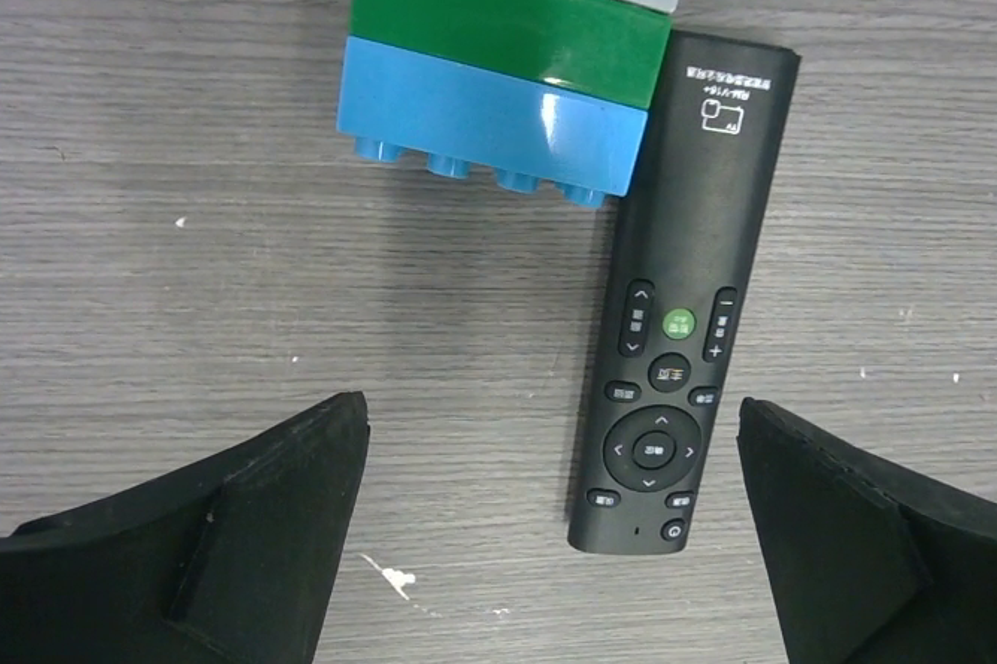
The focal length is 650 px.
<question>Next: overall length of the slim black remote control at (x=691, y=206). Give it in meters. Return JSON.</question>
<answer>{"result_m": 0.149}</answer>
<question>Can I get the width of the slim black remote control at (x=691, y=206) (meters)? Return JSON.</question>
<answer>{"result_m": 0.037}</answer>
